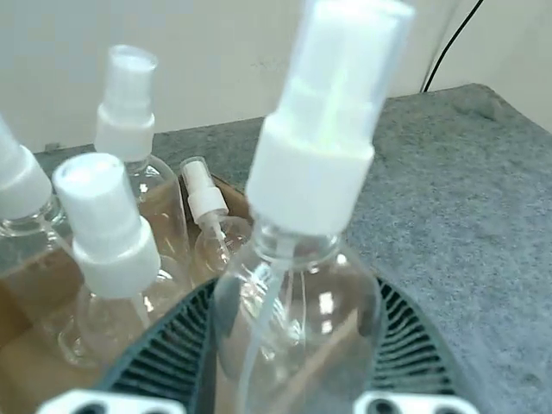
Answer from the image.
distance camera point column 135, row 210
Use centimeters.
Around 11.4 centimeters
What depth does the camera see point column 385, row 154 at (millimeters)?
Around 353 millimeters
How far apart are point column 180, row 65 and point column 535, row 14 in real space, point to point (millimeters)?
Around 381 millimeters
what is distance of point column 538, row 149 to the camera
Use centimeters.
Around 36.4 centimeters
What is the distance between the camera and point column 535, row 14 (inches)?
Around 16.5 inches
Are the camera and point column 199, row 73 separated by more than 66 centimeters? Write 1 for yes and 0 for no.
0
